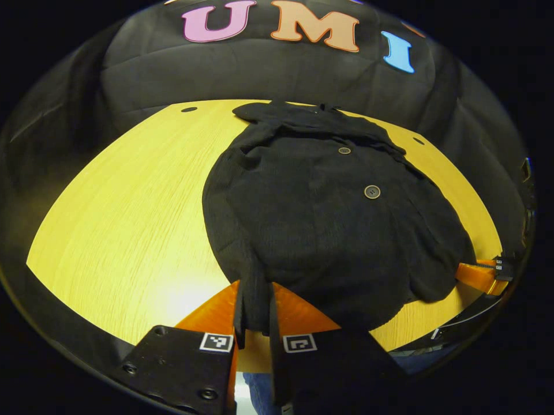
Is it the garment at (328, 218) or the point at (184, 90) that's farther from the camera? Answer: Probably the point at (184, 90).
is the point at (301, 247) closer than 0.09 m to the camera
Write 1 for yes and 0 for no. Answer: 0
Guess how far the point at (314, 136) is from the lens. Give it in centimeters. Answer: 29.2 cm.
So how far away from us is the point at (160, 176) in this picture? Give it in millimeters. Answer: Its depth is about 212 mm.
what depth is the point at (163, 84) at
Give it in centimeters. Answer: Roughly 46.3 cm from the viewpoint.
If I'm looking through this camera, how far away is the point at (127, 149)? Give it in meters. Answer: That's 0.258 m.
